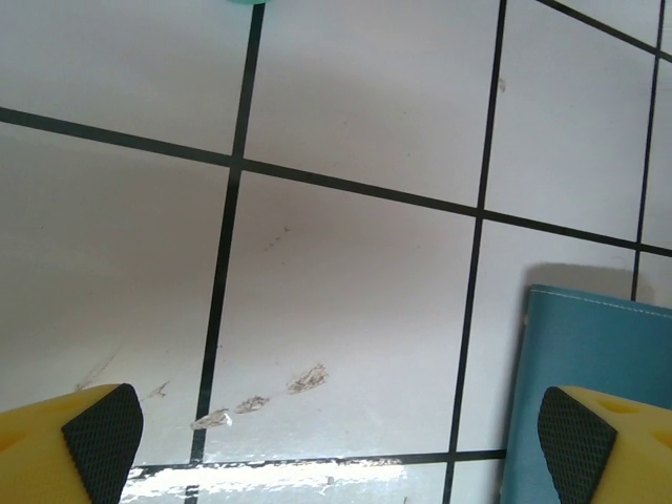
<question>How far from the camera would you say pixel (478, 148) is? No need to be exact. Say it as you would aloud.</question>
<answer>seventeen centimetres</answer>
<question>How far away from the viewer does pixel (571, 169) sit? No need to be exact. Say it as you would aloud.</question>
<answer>nineteen centimetres</answer>
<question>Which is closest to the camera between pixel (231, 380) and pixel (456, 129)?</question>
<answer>pixel (231, 380)</answer>
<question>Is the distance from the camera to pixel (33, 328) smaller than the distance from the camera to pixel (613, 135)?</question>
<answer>yes</answer>
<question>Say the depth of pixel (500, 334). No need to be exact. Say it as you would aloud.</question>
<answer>eighteen centimetres</answer>
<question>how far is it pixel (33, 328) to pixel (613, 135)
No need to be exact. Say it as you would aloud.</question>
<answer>twenty-five centimetres</answer>
